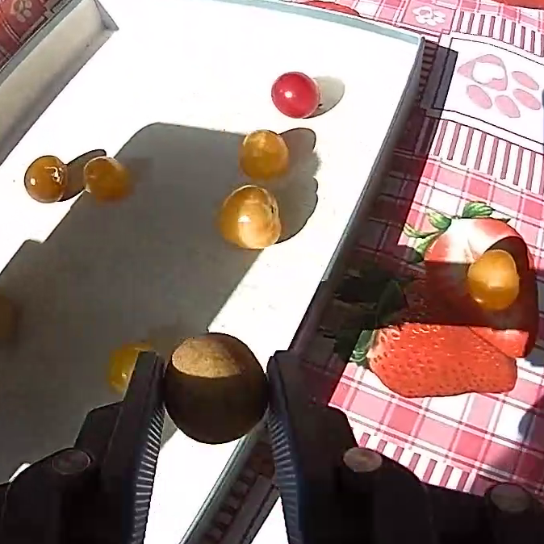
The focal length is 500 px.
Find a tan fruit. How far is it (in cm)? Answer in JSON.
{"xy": [214, 389], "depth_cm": 10.5}
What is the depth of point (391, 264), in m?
0.184
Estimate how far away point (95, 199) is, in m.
0.227
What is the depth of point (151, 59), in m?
0.271
